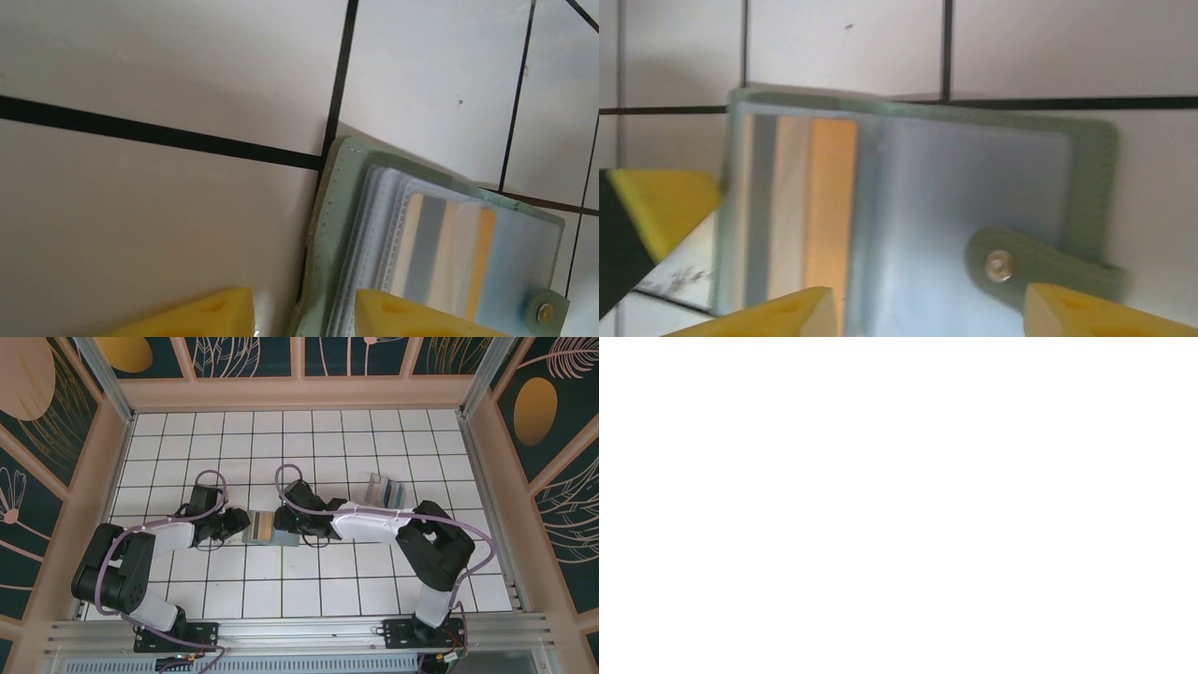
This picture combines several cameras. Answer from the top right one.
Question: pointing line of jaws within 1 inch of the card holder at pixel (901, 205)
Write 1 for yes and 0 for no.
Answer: 1

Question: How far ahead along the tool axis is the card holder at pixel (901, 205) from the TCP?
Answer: Ignoring sideways offset, the card holder at pixel (901, 205) is ahead of the fingertips along the gripper's axis by 56 millimeters.

